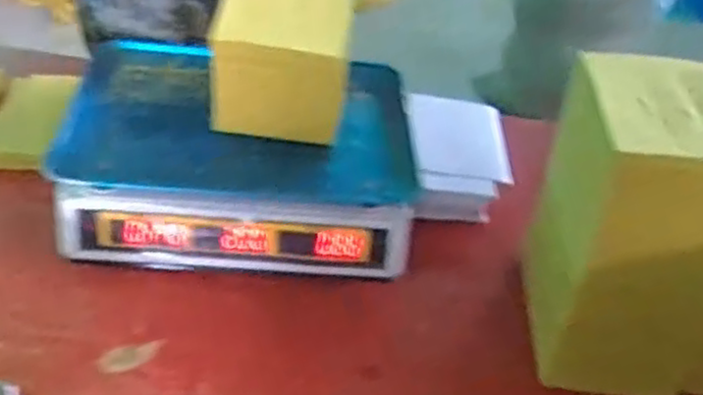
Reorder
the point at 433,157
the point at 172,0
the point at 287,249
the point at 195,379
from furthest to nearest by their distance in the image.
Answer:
1. the point at 172,0
2. the point at 433,157
3. the point at 287,249
4. the point at 195,379

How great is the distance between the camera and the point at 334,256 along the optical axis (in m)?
0.664

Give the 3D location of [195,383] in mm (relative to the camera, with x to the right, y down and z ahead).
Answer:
(-129, 153, 596)

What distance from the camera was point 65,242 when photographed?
2.118 ft

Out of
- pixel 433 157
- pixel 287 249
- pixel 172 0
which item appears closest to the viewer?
pixel 287 249

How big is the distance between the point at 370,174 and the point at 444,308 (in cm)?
14.0

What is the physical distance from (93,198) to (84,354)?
0.131 m

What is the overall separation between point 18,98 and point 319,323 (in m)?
0.447

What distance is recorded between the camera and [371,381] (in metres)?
0.608

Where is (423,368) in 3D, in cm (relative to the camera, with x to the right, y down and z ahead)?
(6.1, 14.6, 62.3)

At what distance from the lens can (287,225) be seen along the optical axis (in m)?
0.651

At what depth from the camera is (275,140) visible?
2.231 feet

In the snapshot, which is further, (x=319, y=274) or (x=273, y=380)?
(x=319, y=274)

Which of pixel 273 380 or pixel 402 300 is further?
pixel 402 300

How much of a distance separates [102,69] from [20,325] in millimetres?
265

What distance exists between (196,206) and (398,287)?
199 millimetres

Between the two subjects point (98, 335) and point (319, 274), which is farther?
point (319, 274)

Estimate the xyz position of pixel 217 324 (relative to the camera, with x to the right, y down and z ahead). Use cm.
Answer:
(-11.8, 11.1, 63.3)

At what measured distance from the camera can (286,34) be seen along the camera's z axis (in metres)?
0.601

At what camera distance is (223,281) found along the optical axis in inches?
26.39

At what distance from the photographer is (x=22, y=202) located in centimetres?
71.1

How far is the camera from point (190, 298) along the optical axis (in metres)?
0.649

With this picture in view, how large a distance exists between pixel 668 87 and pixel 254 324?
0.394 metres
